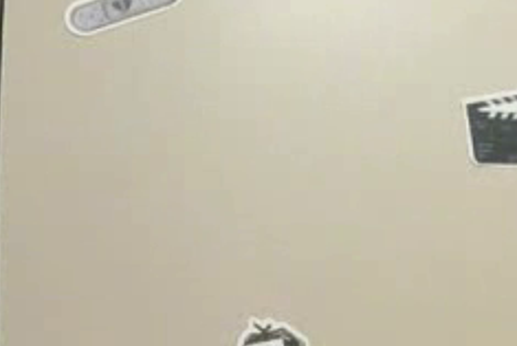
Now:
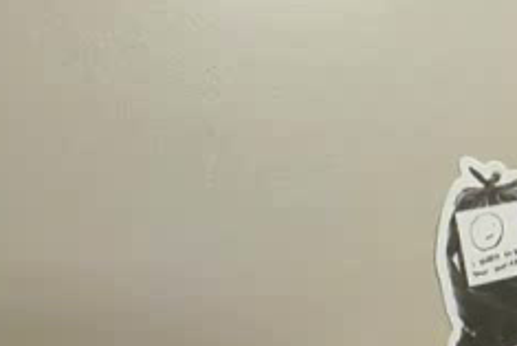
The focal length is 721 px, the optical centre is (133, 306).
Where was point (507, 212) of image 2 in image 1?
[274, 344]
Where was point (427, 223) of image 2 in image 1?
out of view
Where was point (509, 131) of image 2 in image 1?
[287, 304]
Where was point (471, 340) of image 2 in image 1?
out of view
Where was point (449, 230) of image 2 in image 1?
out of view
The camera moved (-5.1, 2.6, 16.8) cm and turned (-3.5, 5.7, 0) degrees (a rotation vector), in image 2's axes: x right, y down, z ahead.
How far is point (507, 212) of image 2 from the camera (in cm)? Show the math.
Match in image 1: (274, 344)
Lens distortion: too large to triangulate
Depth by eye ≈ 15.0 cm
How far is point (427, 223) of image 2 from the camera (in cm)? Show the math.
Match in image 1: out of view, so can't triangulate
Depth by eye ≈ 14.9 cm
